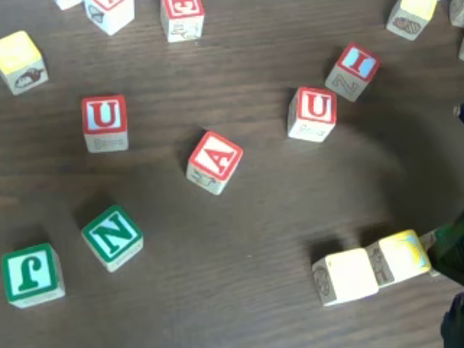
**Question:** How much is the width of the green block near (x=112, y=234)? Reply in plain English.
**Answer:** Best guess: 3.0 cm.

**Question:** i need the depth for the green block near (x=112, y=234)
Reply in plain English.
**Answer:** The green block near (x=112, y=234) sits about 29.7 cm away.

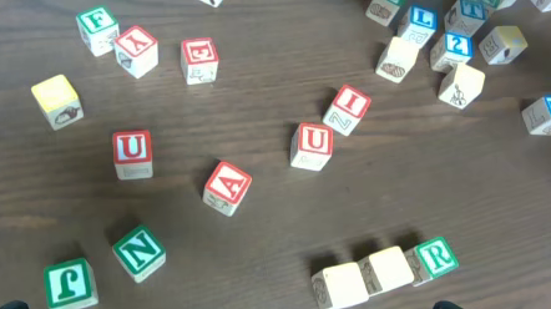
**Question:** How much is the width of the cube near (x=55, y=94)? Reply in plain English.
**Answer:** Best guess: 3.2 cm.

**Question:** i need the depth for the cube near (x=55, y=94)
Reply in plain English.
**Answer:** The cube near (x=55, y=94) sits about 34.1 cm away.

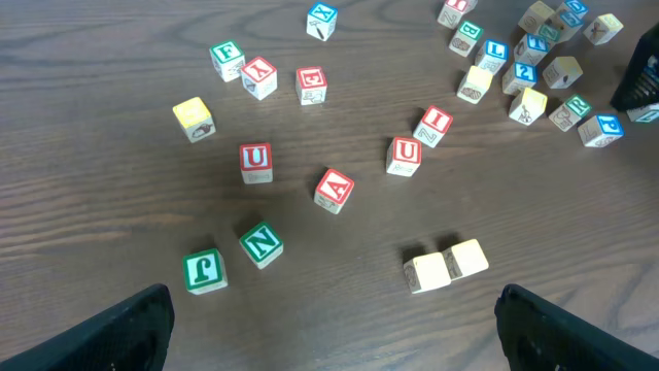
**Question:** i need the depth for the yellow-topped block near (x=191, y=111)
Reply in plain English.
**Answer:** The yellow-topped block near (x=191, y=111) sits about 34.6 cm away.

